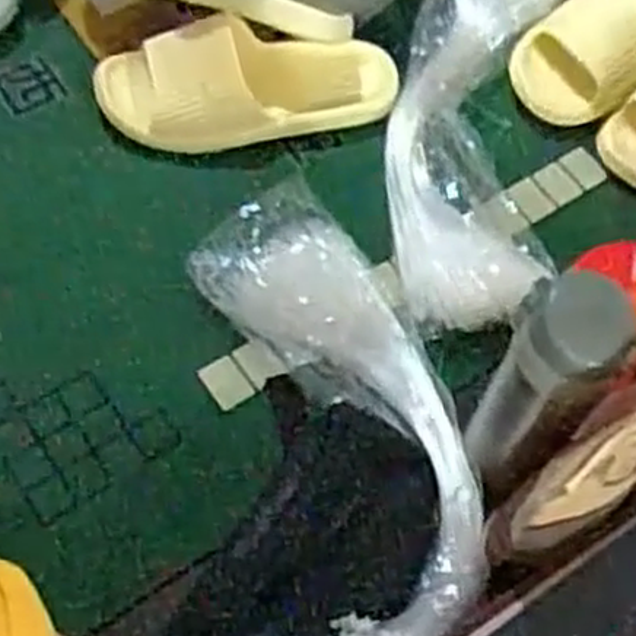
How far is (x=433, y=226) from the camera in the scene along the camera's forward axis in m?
0.85

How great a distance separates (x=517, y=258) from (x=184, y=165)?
0.960ft

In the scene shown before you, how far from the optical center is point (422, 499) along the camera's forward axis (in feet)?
2.38

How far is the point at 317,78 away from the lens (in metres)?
0.91

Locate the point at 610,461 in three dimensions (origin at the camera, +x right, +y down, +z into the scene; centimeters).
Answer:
(16.4, 8.0, 59.7)

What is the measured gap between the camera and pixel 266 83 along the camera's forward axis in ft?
2.93

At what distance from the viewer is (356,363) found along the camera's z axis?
2.604ft

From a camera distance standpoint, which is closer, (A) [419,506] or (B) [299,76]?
(A) [419,506]

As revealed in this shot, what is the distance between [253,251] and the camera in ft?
2.73

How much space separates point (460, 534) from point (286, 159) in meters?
0.38

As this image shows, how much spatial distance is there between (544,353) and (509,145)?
369 mm

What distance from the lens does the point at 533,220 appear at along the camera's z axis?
0.91 metres

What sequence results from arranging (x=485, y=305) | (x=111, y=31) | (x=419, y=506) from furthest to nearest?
(x=111, y=31)
(x=485, y=305)
(x=419, y=506)

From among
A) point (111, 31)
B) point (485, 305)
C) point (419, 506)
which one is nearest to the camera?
point (419, 506)

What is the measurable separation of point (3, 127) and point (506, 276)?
1.434 feet

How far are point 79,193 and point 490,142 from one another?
358 mm

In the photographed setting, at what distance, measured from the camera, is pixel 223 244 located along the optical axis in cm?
83.9

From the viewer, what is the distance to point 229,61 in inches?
34.41

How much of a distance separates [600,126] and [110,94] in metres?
0.42

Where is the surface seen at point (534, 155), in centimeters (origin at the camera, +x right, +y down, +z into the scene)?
(18.9, -14.3, 93.6)

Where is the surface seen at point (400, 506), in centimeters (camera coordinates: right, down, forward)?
(5.6, 12.9, 72.7)

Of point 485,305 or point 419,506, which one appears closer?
point 419,506
